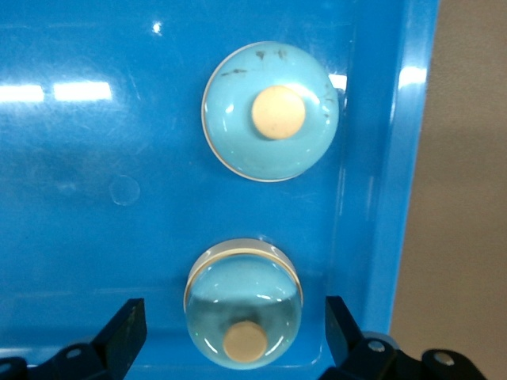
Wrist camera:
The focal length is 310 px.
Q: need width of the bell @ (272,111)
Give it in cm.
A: The bell @ (272,111) has a width of 5.7 cm.
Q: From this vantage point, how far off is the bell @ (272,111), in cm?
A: Measured from the camera, the bell @ (272,111) is 11.4 cm away.
